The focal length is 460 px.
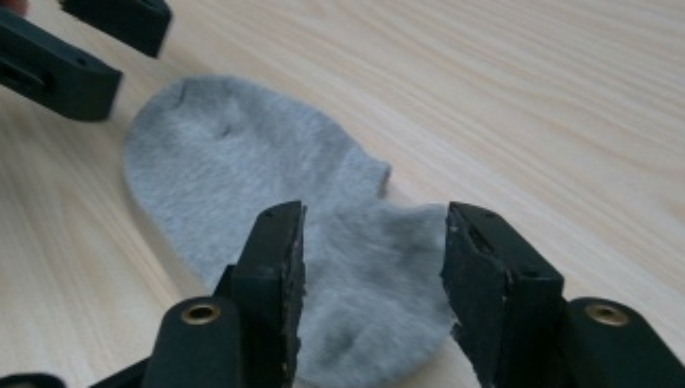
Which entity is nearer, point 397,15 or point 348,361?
point 348,361

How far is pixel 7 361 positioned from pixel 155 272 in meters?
0.058

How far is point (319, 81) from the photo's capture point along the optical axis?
0.242 metres

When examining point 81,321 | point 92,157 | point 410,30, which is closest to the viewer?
point 81,321

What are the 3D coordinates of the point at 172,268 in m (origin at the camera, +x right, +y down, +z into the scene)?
(-0.067, 0.029, 0.179)

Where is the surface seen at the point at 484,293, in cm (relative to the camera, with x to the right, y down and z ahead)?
(2.4, 1.7, 7.9)

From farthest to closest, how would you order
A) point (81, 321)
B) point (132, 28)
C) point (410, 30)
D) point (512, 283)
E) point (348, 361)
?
point (410, 30), point (132, 28), point (81, 321), point (348, 361), point (512, 283)

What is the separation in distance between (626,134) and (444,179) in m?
0.085

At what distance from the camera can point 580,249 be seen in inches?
6.79

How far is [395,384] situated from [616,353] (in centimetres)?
9.5

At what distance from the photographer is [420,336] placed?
5.65 inches

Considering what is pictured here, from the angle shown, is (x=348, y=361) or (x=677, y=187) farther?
(x=677, y=187)

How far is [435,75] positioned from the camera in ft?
0.783

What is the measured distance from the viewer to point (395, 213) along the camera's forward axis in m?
0.170

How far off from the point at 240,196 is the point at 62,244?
78 mm

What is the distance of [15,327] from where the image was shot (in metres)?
0.169

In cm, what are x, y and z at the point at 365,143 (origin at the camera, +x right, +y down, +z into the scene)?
(1.1, -2.3, 21.3)

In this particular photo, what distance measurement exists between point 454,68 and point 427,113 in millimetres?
37

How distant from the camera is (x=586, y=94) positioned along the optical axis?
0.222 meters

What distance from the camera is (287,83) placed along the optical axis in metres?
0.242

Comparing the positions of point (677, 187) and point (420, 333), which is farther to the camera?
point (677, 187)

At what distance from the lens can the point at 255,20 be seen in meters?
0.281

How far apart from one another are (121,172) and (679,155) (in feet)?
0.805
